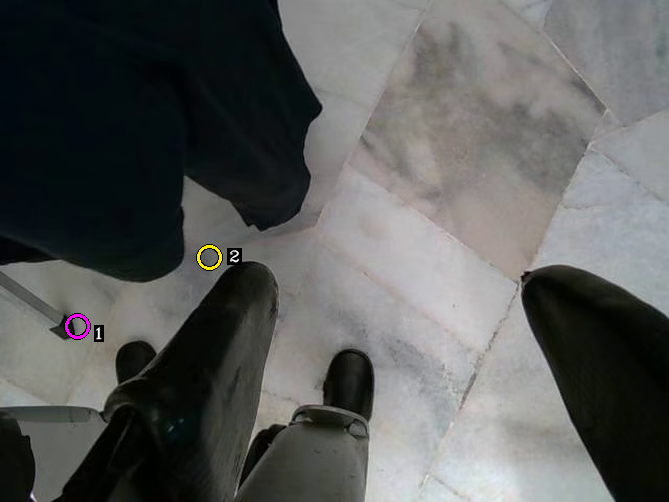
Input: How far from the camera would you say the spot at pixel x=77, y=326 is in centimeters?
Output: 63.8 centimetres.
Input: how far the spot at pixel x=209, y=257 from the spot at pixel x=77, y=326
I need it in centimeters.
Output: 22.9 centimetres.
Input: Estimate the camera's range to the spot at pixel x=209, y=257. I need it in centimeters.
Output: 64.1 centimetres.
